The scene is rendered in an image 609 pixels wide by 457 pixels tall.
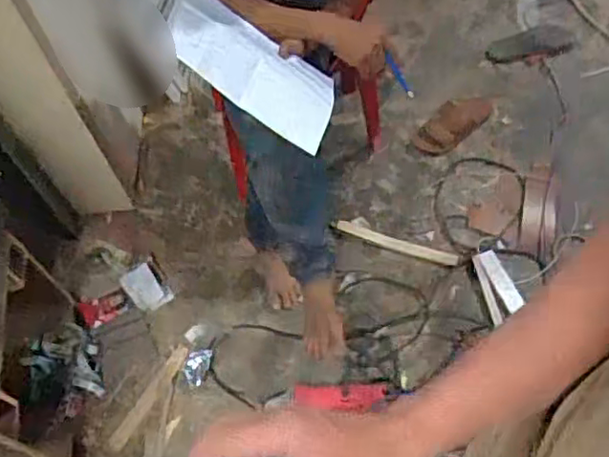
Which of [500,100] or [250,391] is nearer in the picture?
[250,391]

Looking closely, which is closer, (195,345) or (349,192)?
(195,345)

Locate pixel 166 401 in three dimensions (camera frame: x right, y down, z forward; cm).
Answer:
(-30.5, 38.4, 142.4)

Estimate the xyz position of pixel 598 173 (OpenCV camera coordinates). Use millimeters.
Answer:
(778, -146, 1655)

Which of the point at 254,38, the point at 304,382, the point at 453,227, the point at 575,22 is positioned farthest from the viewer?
the point at 575,22

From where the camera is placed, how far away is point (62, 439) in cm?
137.3

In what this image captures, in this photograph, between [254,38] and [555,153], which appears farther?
[555,153]

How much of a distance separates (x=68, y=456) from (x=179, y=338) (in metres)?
0.34

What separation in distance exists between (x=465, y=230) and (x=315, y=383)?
0.55 meters

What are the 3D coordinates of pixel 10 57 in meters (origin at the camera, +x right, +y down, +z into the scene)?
(-0.583, -0.339, 1.285)

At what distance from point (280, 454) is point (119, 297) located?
1257 mm

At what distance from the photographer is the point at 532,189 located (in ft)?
5.43

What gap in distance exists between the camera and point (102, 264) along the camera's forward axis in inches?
63.73

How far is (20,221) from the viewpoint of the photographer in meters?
1.56

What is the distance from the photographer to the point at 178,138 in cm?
193.8

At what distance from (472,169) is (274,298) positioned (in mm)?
640

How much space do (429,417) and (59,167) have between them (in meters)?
1.35

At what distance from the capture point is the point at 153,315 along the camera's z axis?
1.57 metres

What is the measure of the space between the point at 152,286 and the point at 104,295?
0.12m

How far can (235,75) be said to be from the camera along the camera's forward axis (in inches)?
39.74

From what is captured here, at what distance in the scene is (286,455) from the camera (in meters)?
0.41

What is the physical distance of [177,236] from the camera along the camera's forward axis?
1679mm

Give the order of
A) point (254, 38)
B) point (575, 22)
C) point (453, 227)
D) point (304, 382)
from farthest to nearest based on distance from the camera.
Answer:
1. point (575, 22)
2. point (453, 227)
3. point (304, 382)
4. point (254, 38)
